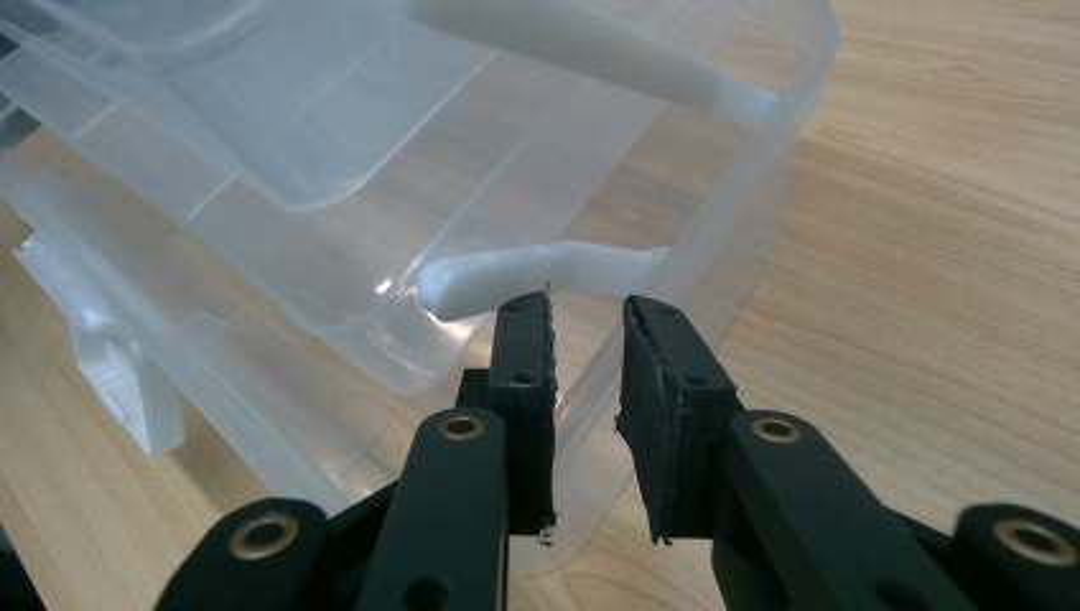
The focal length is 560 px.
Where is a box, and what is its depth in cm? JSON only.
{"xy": [276, 258], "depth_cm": 29.2}
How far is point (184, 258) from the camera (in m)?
0.312
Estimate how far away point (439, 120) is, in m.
0.314
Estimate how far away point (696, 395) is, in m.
0.073
